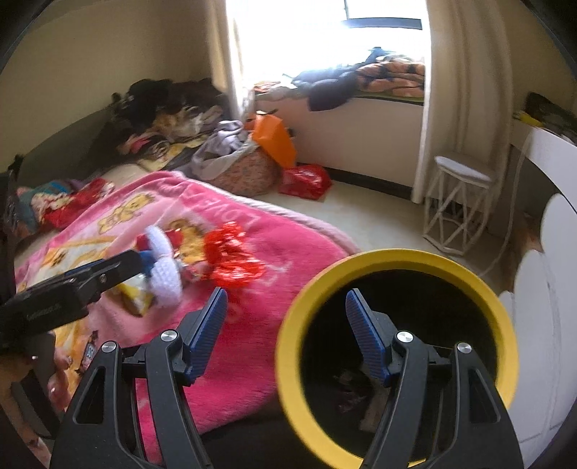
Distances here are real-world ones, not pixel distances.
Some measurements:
Give an estimate of the distance between point (241, 178) and point (246, 166).
Answer: About 9 cm
Could you estimate how far point (272, 245) is from the camera?
Answer: About 33 cm
Point (347, 266) to point (163, 119), how far?
Answer: About 171 cm
How much distance separates the camera from point (456, 291)?
Answer: About 21 cm
